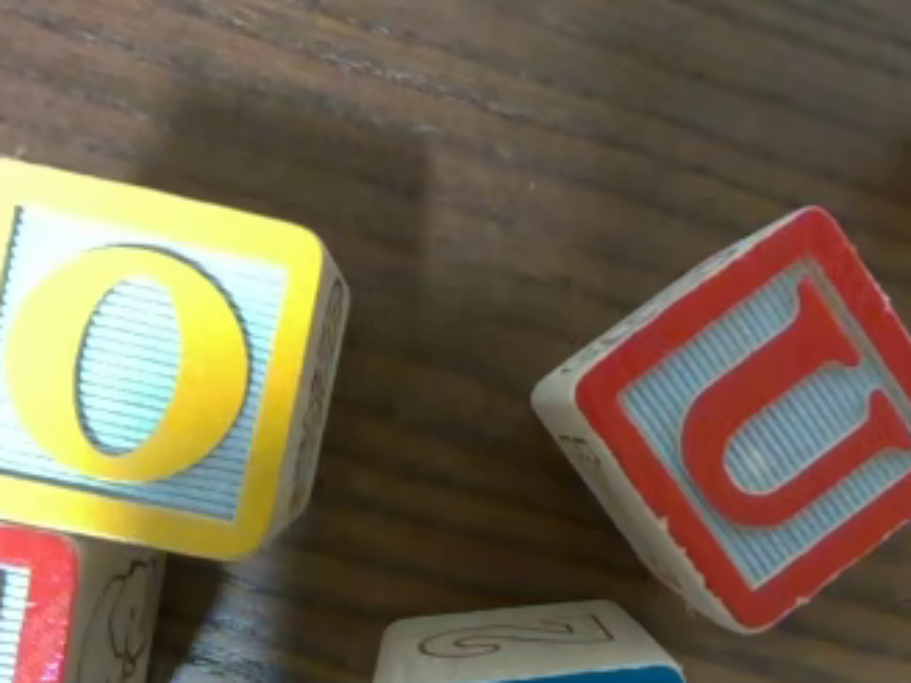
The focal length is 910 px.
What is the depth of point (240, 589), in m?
0.107
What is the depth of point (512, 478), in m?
0.110
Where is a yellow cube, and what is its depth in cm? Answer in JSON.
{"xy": [145, 306], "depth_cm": 7.4}
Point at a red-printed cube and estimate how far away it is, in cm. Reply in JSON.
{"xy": [751, 417], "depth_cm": 8.2}
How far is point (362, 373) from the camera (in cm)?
10.7
